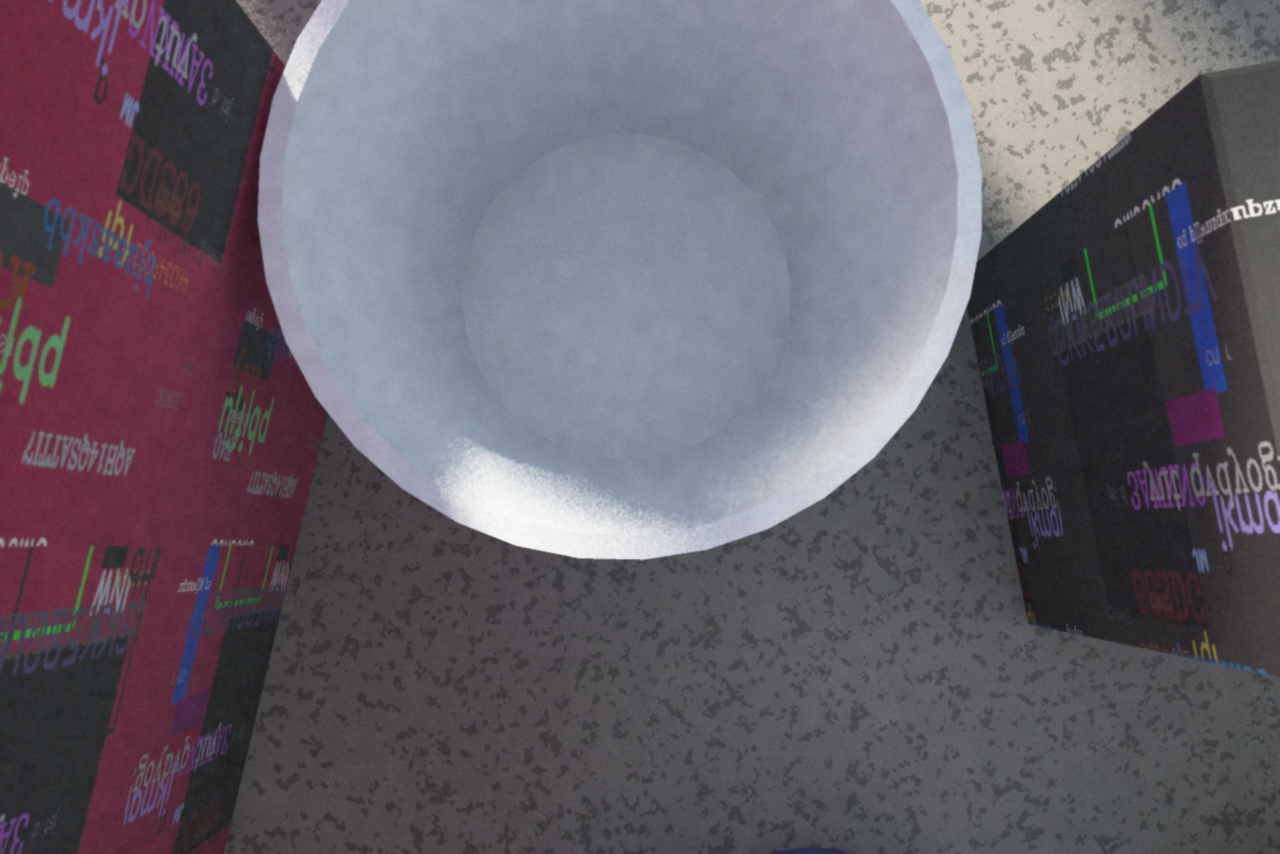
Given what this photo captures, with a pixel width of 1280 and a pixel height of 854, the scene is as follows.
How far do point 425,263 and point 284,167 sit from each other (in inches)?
2.30

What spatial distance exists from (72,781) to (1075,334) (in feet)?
0.464

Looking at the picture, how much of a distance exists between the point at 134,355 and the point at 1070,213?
12.1cm

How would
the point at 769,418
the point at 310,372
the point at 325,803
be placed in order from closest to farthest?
1. the point at 310,372
2. the point at 769,418
3. the point at 325,803

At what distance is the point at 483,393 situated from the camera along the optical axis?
267 millimetres

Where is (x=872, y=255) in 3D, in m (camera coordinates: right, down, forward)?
(0.034, -0.025, 0.231)

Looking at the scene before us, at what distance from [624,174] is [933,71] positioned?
0.291 ft

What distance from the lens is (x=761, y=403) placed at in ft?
0.872

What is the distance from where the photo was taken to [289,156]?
19.9 cm

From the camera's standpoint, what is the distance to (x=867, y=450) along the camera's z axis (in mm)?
195

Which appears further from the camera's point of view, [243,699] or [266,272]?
[243,699]

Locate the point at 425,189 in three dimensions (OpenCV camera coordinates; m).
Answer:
(-0.034, -0.037, 0.248)

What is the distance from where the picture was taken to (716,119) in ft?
0.865

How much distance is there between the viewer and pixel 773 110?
0.248 m

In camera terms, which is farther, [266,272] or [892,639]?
[892,639]

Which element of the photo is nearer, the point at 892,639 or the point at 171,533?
the point at 171,533

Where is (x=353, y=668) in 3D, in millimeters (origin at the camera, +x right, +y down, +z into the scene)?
(-50, 42, 276)

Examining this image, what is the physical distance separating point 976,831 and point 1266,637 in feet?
0.380

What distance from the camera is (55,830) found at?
0.182 metres

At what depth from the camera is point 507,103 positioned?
0.253m

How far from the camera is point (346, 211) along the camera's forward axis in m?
0.220

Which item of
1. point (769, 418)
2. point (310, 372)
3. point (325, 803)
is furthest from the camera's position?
point (325, 803)

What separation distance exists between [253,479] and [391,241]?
41 mm
